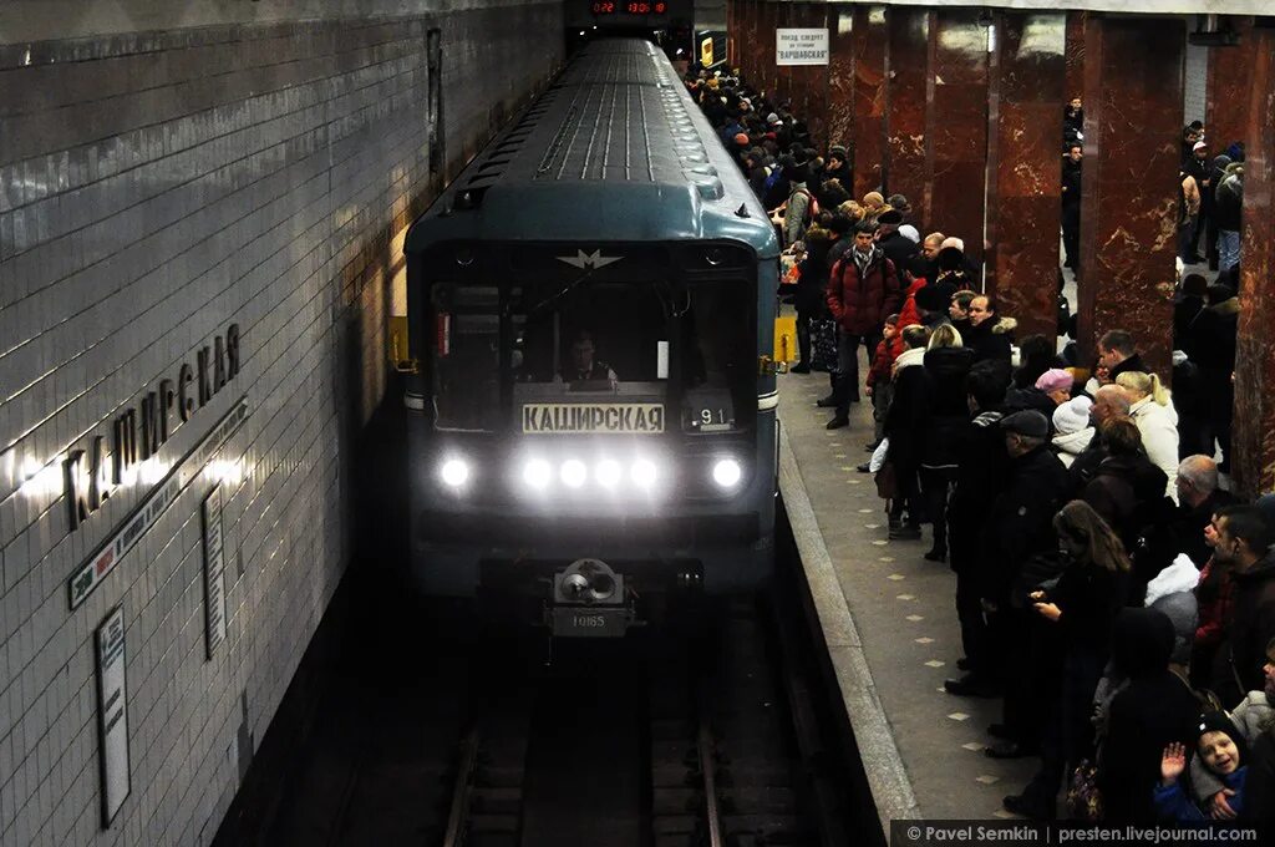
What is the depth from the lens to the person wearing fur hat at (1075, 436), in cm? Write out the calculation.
Edges: (1069, 400), (1069, 467)
Actual span across the view: about 31.1 cm
Span in pixels = 467 - 400 = 67 px
Focal length: about 2090 px
Distance from the camera = focal length * actual span / span in pixels = 2090 * 31.1 / 67 = 970.1 cm
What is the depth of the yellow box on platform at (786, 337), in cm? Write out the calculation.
Edges: (785, 315), (785, 365)
Actual span across the view: about 23.1 cm
Span in pixels = 365 - 315 = 50 px
Distance from the camera = focal length * actual span / span in pixels = 2090 * 23.1 / 50 = 965.6 cm
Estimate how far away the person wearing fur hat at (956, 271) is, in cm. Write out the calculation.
Edges: (954, 247), (954, 289)
Actual span across the view: about 30.1 cm
Span in pixels = 289 - 247 = 42 px
Distance from the camera = focal length * actual span / span in pixels = 2090 * 30.1 / 42 = 1497.8 cm
